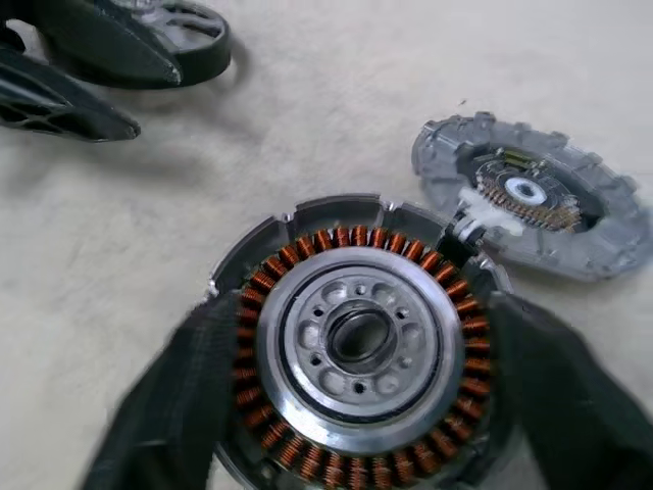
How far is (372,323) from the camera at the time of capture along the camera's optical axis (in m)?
0.102

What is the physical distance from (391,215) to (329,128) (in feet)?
0.231

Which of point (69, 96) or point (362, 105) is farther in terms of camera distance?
point (362, 105)

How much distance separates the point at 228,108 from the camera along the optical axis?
0.618ft

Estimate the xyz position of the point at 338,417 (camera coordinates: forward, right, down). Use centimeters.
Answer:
(9.4, 0.4, 4.0)

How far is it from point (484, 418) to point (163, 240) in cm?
11.9

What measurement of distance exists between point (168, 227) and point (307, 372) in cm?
8.5

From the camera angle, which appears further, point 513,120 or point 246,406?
point 513,120

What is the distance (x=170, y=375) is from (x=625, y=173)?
0.597 ft

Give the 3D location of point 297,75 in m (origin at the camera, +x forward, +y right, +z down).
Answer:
(0.201, -0.012, -0.085)

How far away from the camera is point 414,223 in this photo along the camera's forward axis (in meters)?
0.125

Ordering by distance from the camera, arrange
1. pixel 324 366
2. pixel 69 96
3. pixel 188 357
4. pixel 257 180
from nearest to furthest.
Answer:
pixel 188 357 → pixel 324 366 → pixel 69 96 → pixel 257 180

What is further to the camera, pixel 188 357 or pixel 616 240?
pixel 616 240

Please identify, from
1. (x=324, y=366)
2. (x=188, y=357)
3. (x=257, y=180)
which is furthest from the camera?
(x=257, y=180)

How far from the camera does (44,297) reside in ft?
0.443

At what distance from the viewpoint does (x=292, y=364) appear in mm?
99

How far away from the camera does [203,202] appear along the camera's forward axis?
157mm

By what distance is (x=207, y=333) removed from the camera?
0.271 feet

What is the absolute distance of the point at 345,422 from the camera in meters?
0.093

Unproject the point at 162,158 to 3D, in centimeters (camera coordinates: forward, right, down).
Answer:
(17.1, -6.8, -3.6)

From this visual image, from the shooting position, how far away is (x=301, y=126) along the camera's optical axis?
0.591 feet

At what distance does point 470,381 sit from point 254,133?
0.440ft

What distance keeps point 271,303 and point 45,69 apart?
10.8 centimetres
